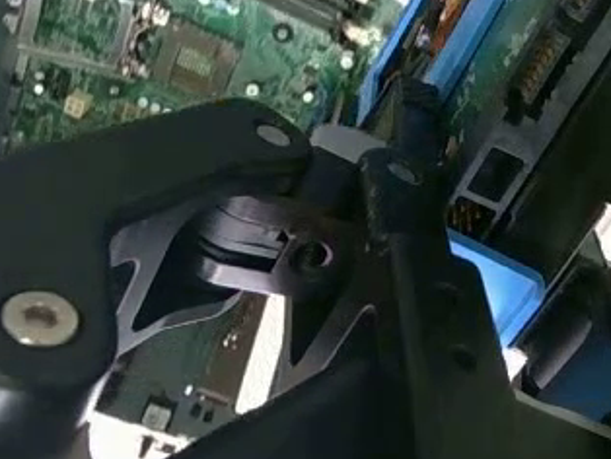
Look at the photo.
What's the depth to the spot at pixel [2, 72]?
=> ~45.6 centimetres
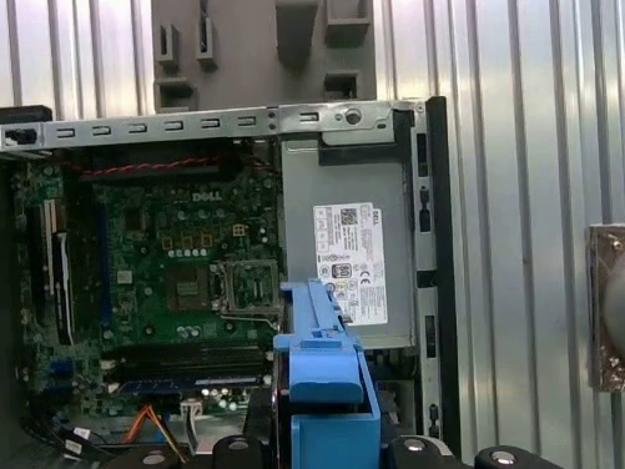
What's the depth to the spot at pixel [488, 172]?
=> ~47.9 centimetres
